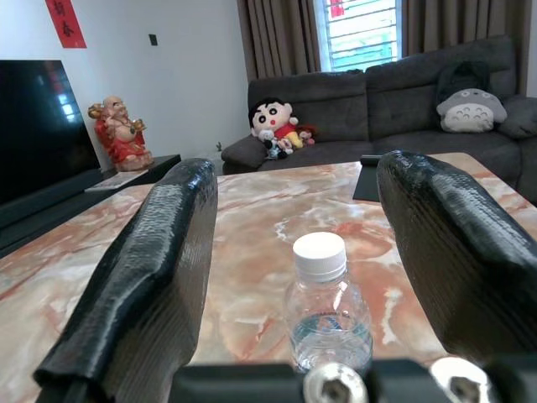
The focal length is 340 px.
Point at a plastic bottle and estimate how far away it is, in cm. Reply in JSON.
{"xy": [327, 315], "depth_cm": 20.1}
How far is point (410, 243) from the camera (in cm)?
7.9
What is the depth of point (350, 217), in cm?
52.7
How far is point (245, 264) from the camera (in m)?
0.456
